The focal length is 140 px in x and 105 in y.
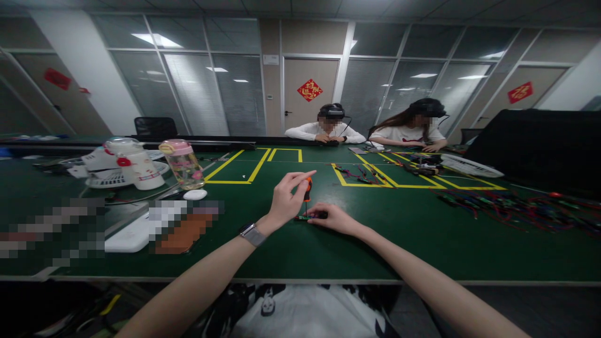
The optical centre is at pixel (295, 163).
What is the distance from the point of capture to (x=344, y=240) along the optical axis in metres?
0.313

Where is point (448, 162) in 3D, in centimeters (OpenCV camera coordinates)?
(80.3, -0.6, 75.8)

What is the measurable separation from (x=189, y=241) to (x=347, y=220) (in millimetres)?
330

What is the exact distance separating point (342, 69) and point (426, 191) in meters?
3.018

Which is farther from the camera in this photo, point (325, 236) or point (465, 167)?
point (465, 167)

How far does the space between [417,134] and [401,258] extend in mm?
1618

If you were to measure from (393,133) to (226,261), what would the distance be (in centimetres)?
167.9

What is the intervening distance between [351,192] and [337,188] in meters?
0.055

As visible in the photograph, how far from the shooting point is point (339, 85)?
107.13 inches

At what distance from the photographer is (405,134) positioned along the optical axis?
4.529 feet

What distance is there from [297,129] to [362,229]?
1.110 m

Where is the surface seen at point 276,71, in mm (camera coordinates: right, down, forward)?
(-357, -2135, 2526)

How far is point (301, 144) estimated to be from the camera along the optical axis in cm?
132.9

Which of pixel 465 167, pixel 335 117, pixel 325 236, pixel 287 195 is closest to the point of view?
pixel 287 195

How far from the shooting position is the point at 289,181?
0.283m

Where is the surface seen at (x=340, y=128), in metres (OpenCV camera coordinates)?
(0.391, -0.403, 1.272)

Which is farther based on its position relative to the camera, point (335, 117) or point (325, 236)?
point (335, 117)

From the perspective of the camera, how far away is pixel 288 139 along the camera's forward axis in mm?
1448

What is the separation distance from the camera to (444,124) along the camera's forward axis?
3.277 m

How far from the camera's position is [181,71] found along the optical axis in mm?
2819

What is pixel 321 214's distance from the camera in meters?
0.383

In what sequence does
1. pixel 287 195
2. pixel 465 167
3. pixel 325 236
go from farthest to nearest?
1. pixel 465 167
2. pixel 325 236
3. pixel 287 195

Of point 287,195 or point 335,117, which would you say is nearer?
point 287,195
